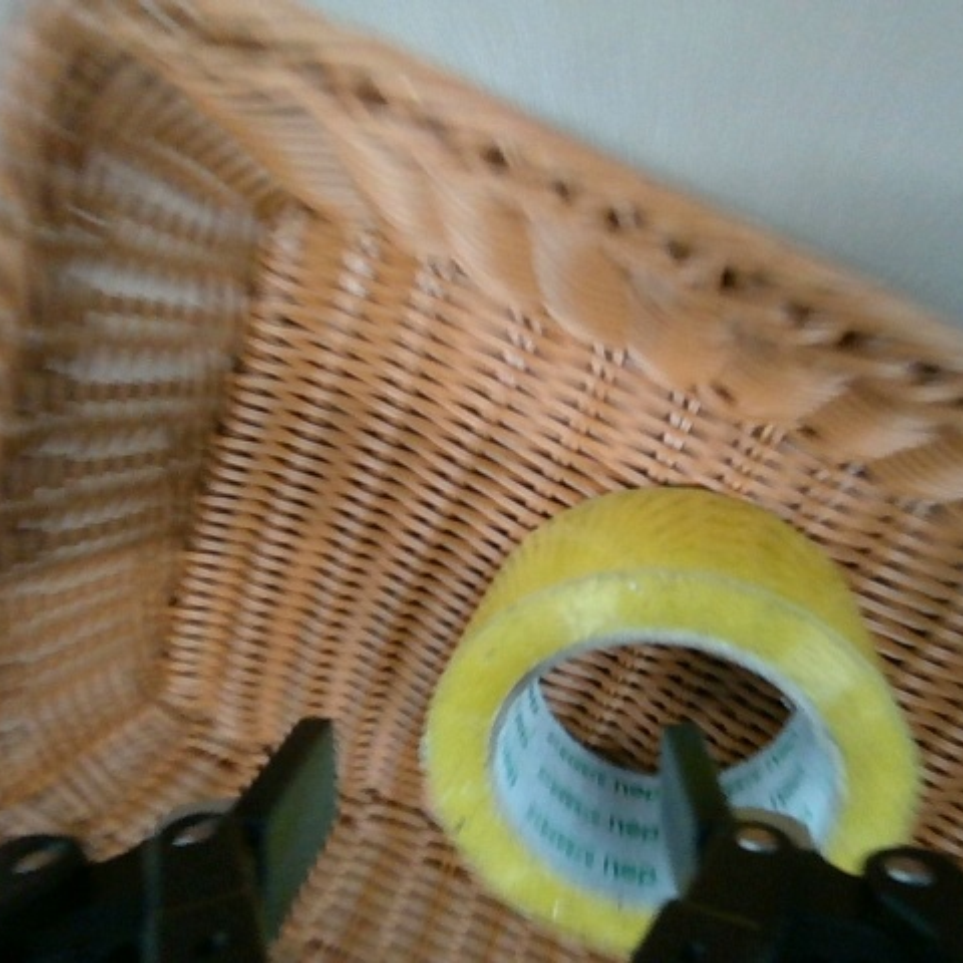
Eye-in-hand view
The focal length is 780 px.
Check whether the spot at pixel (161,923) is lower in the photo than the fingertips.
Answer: yes
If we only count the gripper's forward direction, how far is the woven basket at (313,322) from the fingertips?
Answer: ~5.6 cm
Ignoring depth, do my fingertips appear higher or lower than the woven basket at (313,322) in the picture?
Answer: lower
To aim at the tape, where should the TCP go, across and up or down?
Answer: 3.8 cm right / 4.5 cm up
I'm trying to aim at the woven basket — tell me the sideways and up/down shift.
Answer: 5.3 cm left / 10.3 cm up
